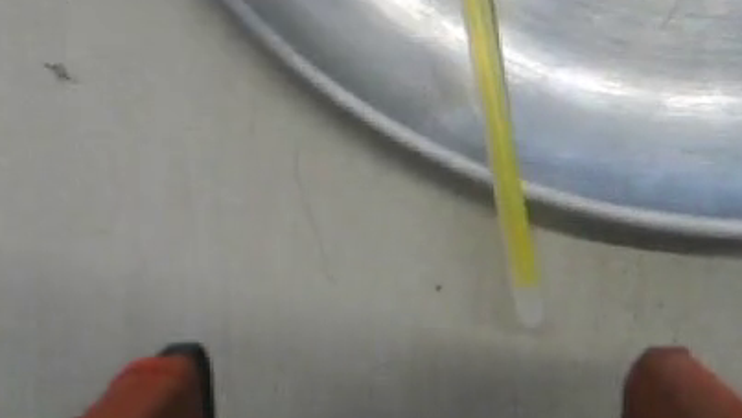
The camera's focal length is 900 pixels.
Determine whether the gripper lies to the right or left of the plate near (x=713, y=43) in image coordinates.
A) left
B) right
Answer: A)
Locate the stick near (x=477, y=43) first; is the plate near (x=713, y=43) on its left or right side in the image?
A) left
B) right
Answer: B)
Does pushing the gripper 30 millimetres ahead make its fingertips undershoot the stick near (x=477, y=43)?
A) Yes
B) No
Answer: A)
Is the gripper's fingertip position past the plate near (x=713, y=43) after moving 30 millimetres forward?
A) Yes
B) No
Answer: B)
